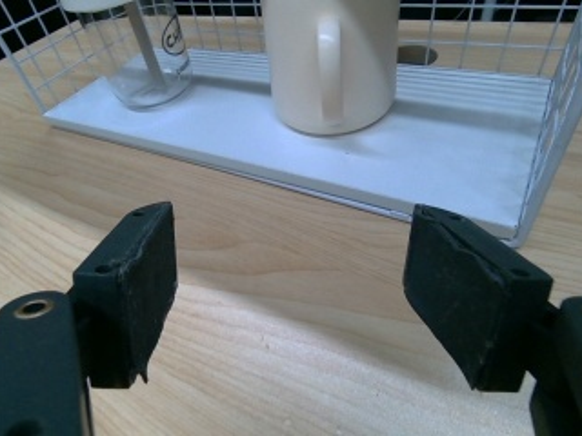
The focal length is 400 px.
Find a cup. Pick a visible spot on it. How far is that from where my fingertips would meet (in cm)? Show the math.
Where the fingertips would meet: at (290, 240), depth ~ 11.2 cm
Cup: at (331, 37), depth ~ 19.9 cm
Ahead = object depth - fingertip depth = 19.9 - 11.2 = 8.7 cm
Right of the fingertips ~ 2.8 cm
Down from the fingertips ~ -9.8 cm
Straight-line distance = sqrt(ahead**2 + right**2 + down**2) = sqrt(8.7**2 + 2.8**2 + (-9.8)**2) = 13.4 cm
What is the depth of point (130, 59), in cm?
29.8
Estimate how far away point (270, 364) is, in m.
0.178
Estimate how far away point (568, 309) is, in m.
0.064
